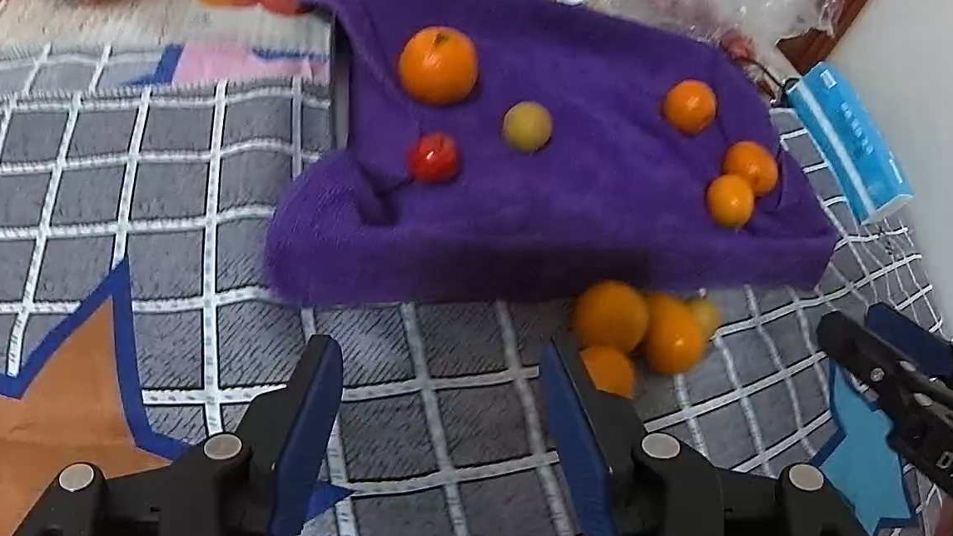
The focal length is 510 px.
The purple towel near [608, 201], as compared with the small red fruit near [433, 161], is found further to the right in the image.
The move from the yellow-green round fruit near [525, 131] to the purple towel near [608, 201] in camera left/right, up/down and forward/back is 4.9 centimeters to the right, 3.7 centimeters down and 1.0 centimeters forward.
